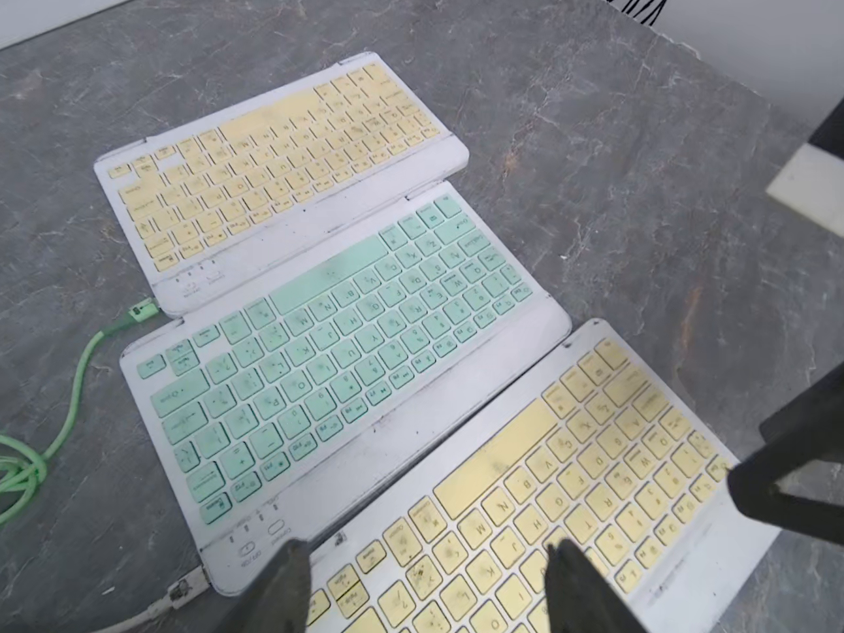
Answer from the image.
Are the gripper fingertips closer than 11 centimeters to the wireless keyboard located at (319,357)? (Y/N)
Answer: N.
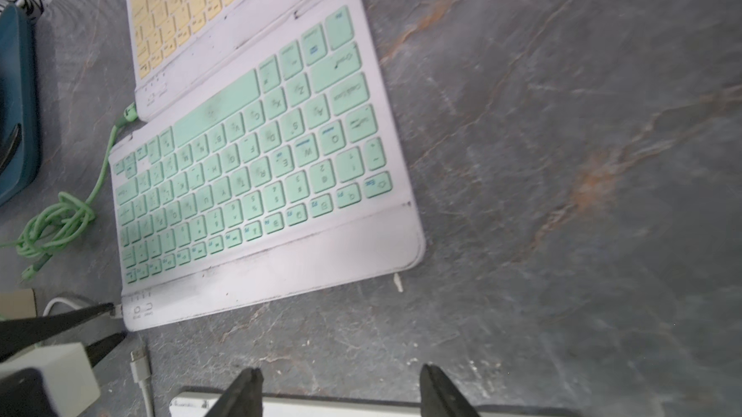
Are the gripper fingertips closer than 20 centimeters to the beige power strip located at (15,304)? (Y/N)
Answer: N.
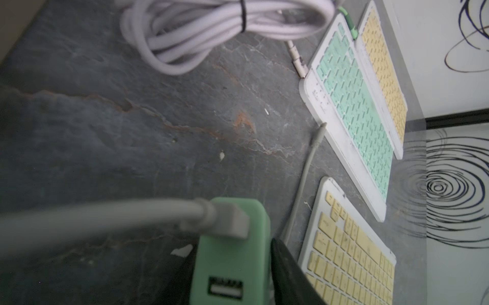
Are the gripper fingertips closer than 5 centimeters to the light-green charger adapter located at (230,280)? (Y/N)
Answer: Y.
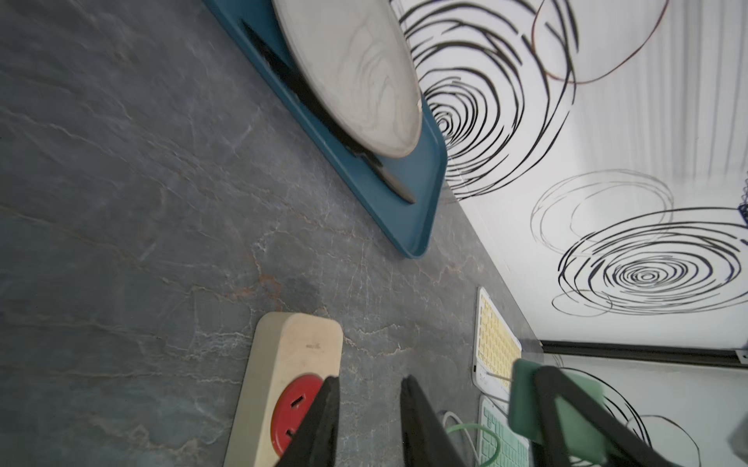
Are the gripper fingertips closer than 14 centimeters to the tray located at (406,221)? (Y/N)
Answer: N.
